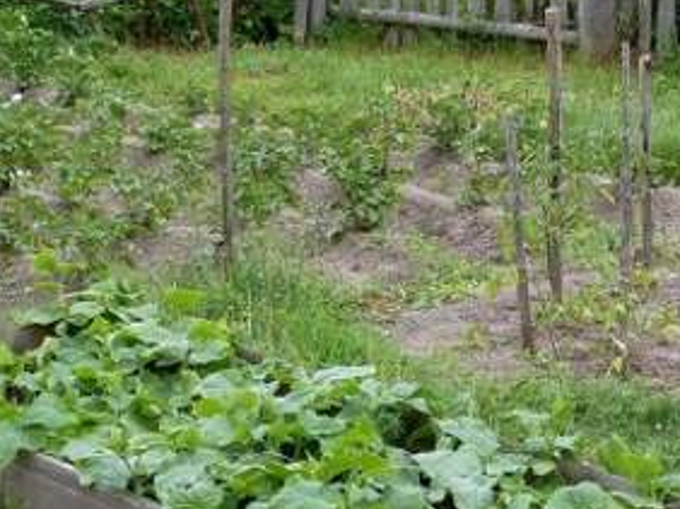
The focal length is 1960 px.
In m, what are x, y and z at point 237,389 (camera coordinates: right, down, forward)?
(-0.33, 0.43, 6.34)

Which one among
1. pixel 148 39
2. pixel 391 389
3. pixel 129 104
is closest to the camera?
pixel 391 389

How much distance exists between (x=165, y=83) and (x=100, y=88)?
0.73 m

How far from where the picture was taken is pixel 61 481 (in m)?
6.03

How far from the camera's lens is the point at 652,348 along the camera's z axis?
7796mm

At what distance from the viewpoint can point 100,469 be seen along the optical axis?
19.2ft

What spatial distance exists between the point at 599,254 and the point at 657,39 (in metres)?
4.76

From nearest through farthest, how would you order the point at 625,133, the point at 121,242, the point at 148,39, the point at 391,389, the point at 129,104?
the point at 391,389, the point at 625,133, the point at 121,242, the point at 129,104, the point at 148,39

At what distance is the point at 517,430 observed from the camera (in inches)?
262

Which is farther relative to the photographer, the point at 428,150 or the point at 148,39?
the point at 148,39

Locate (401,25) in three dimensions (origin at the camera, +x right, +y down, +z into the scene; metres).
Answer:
(0.47, -1.73, 14.91)

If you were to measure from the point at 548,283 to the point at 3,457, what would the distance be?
327 centimetres

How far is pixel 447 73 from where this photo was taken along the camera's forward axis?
1318 cm

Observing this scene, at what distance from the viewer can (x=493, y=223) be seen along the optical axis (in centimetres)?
968

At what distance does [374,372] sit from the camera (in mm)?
6863

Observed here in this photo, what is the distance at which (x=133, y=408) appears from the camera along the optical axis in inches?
252

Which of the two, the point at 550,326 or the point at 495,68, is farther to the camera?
the point at 495,68

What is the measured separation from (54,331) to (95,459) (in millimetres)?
1597

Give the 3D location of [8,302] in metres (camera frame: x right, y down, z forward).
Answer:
(-1.48, 0.22, 8.90)

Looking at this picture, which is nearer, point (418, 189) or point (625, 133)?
point (625, 133)

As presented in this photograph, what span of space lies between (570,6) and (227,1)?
652 centimetres

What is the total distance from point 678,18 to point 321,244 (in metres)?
4.84

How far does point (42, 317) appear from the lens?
7385 millimetres
